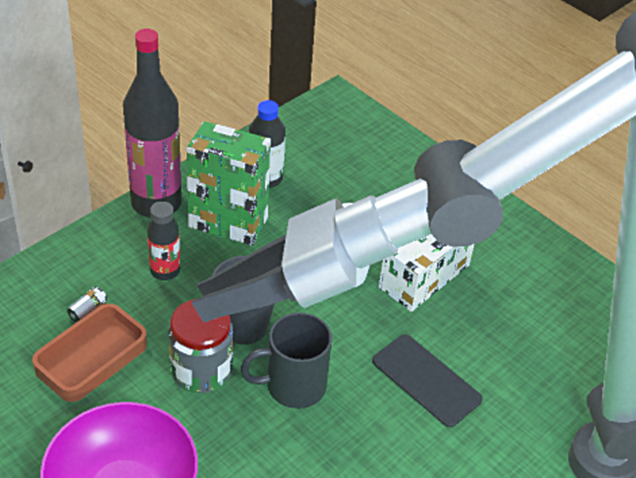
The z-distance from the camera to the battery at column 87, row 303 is 1.48 metres.
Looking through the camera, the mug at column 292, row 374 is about 1.36 metres away.
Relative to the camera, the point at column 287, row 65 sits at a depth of 2.91 metres.
